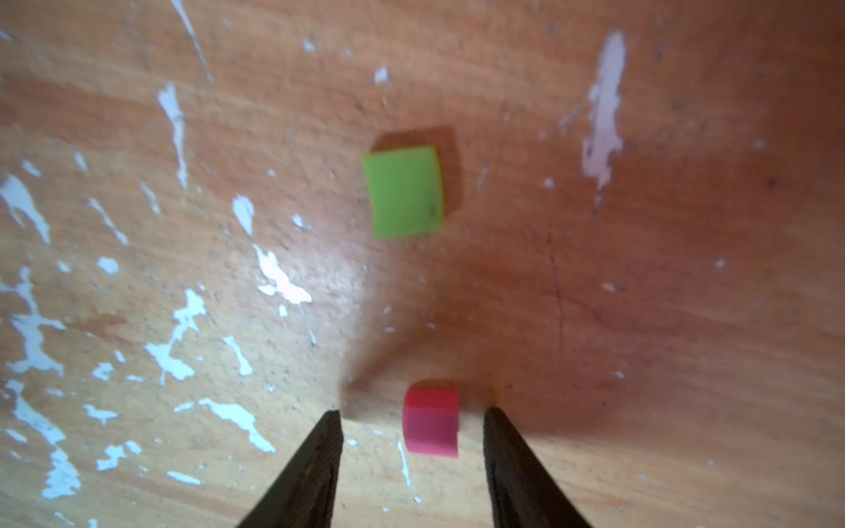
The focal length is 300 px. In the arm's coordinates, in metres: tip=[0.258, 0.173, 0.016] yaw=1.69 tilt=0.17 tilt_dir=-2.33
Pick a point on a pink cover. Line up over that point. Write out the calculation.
Pink cover: pixel (431, 423)
Where the gripper would land: (415, 426)
Offset right in the picture ≈ 0.006 m
Offset up in the picture ≈ 0.006 m
Picture right, in the arm's axes = (cos(yaw), sin(yaw)) = (cos(1.69), sin(1.69)) = (-0.119, 0.993)
Picture up, in the arm's axes = (-sin(yaw), cos(yaw)) = (-0.993, -0.119)
Move = offset right · picture right + offset up · picture up = 0.006 · (-0.119, 0.993) + 0.006 · (-0.993, -0.119) = (-0.007, 0.005) m
New position = tip + move = (0.258, 0.173) + (-0.007, 0.005) = (0.251, 0.178) m
Distance to move = √((-0.007)² + 0.005²) = 0.009 m
Lined up already (within 0.02 m)? 0.009 < 0.02, so yes
